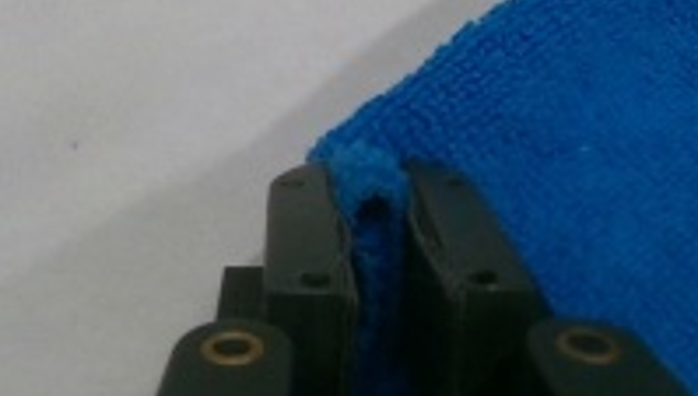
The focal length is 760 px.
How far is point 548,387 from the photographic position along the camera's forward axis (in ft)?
0.21

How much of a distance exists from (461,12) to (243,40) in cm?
4.1

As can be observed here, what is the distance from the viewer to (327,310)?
0.07 m

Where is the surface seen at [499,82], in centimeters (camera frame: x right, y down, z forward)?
(2.0, -1.6, 10.5)

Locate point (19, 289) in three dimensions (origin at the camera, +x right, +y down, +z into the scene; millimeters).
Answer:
(-45, 12, 99)

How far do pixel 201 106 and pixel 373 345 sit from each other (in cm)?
5.0

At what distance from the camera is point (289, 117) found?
12.1cm

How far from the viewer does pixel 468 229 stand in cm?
8.1

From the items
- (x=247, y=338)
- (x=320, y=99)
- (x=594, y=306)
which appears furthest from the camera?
(x=320, y=99)

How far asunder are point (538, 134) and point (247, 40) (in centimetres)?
5.0

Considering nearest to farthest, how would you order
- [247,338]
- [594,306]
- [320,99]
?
[247,338] → [594,306] → [320,99]

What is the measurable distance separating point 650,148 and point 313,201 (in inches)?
2.06

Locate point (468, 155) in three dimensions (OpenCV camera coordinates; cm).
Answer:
(1.5, -0.6, 10.1)

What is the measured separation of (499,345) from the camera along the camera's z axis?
0.238ft

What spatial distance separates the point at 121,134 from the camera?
112 millimetres

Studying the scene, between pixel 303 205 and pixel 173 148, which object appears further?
pixel 173 148

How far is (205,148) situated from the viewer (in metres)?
0.12

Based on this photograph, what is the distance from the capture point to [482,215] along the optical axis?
8.3 cm

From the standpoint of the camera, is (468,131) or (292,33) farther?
(292,33)

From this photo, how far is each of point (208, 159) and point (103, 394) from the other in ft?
0.12

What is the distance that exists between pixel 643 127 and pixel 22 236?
0.09m

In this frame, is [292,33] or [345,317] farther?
[292,33]

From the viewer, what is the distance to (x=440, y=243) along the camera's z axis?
7.9 centimetres
